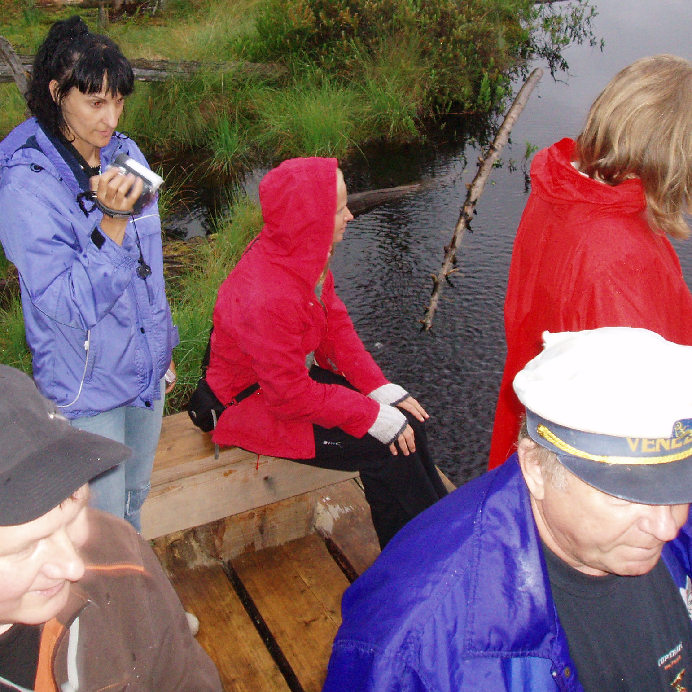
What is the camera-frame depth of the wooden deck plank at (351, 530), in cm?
289.1
